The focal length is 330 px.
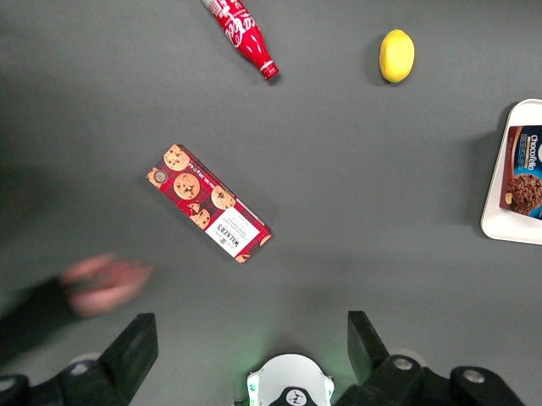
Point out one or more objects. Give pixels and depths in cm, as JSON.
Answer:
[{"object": "tray", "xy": [499, 222], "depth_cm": 61.8}, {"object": "lemon", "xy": [396, 56], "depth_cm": 51.6}, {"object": "long red cookie box", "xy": [207, 203], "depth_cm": 57.7}, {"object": "red cola bottle", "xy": [245, 34], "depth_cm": 51.1}]

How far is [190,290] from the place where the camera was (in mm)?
666

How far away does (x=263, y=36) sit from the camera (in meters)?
0.548

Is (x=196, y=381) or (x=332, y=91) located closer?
(x=332, y=91)

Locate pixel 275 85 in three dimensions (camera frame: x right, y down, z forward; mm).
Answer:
(4, -211, 564)

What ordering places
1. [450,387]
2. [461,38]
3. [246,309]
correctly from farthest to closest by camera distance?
1. [246,309]
2. [461,38]
3. [450,387]

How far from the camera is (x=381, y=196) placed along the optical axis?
614 millimetres

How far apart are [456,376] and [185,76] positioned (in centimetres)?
57.6

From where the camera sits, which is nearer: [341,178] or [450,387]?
[450,387]

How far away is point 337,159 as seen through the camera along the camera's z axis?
598 mm

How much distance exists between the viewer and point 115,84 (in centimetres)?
56.2

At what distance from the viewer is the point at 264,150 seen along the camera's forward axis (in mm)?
593

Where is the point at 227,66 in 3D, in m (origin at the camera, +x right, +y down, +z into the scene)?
(-0.078, -0.240, 0.557)

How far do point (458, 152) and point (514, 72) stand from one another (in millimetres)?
154

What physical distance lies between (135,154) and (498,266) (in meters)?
0.726

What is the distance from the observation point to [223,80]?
56.2 centimetres

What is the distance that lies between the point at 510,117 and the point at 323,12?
0.370 meters

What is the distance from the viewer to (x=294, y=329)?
689 mm
